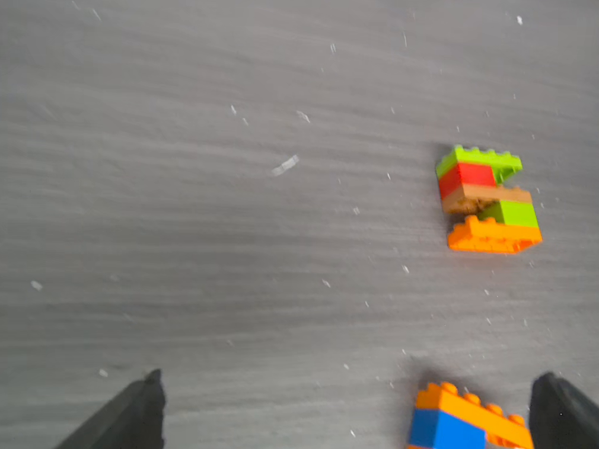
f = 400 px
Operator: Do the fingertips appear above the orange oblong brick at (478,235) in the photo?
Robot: No.
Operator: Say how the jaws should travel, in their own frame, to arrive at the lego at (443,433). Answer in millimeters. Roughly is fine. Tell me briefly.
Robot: It's 57 mm right, 130 mm down and 76 mm forward.
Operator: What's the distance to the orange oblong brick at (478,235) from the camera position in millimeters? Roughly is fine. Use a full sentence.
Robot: From where the picture was taken, the orange oblong brick at (478,235) is about 291 mm away.
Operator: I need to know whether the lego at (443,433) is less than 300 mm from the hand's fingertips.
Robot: yes
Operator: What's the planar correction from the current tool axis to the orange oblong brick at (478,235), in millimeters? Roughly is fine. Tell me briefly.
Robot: It's 101 mm right and 77 mm down.
